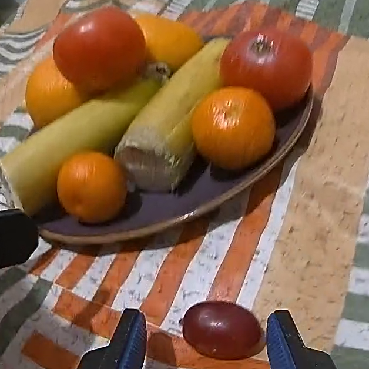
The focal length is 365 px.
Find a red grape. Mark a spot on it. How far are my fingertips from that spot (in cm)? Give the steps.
Where the fingertips would meet: at (206, 333), depth ≈ 12.9 cm
Red grape: at (223, 329), depth ≈ 11.9 cm
Forward = object depth - fingertip depth = 11.9 - 12.9 = -1.0 cm
Right of the fingertips ≈ 0.6 cm
Down from the fingertips ≈ -0.4 cm
Distance = √(forward² + right² + down²) = √((-1.0)² + 0.6² + (-0.4)²) = 1.2 cm
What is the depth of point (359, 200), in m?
0.149
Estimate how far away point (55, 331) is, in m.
0.145
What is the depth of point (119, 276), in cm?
15.6
